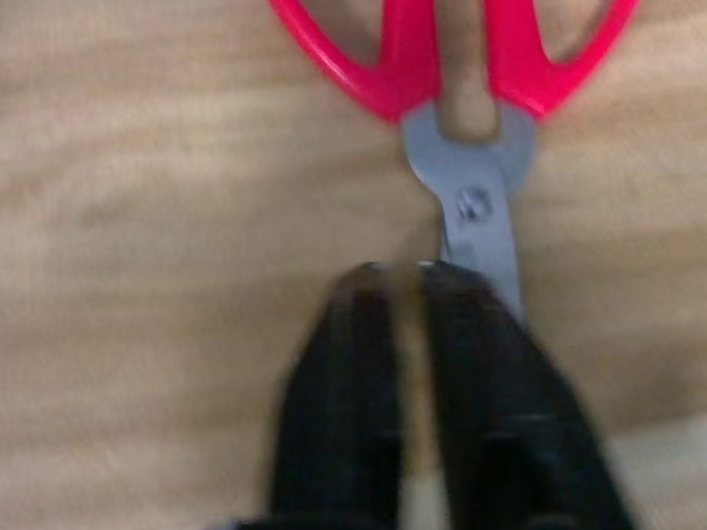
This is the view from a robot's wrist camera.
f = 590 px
Can you tell how far the spot at pixel x=429, y=77 is from the camera?
[a] 113 millimeters
[b] 53 millimeters

a

Report the point-to-point distance between the spot at pixel x=473, y=133 and the spot at pixel x=135, y=271.
[a] 37 millimeters
[b] 19 millimeters
[c] 71 millimeters

c

distance the spot at pixel x=694, y=166 and the spot at pixel x=429, y=77
[a] 58 millimeters
[b] 98 millimeters
[c] 34 millimeters
[d] 20 millimeters

a

Find the distance between the spot at pixel x=473, y=133 and the camera.
[a] 819 millimeters
[b] 426 millimeters
[c] 222 millimeters
[d] 116 millimeters

d

